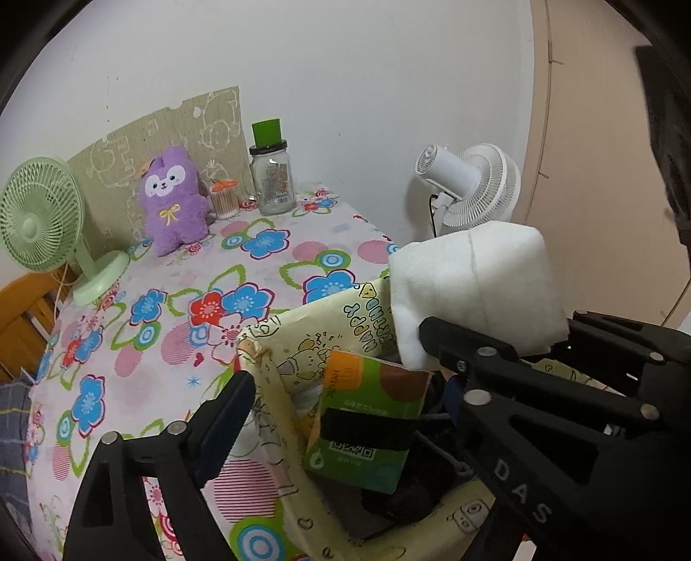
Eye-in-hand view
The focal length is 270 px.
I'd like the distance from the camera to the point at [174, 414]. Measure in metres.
Roughly 0.205 m from the viewpoint.

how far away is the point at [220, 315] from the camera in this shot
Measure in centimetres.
Roughly 30.0 cm.

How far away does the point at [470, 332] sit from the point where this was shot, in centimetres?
The depth is 10.0 cm.

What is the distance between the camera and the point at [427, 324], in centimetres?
It's about 12.0 cm away.

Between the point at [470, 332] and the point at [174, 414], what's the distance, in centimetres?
The distance is about 26.5 cm.

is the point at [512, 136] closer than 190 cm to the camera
Yes

